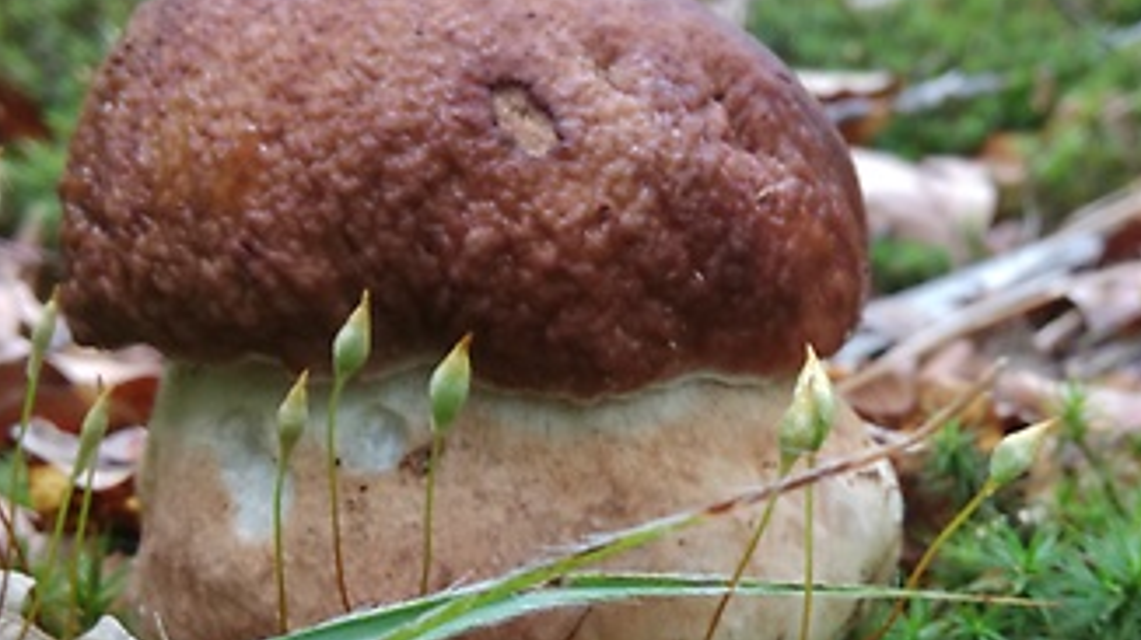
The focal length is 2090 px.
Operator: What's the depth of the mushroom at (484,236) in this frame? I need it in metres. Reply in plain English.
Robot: The depth of the mushroom at (484,236) is 0.224 metres.
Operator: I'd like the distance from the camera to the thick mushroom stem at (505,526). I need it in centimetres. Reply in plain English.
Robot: The thick mushroom stem at (505,526) has a depth from the camera of 23.3 centimetres.
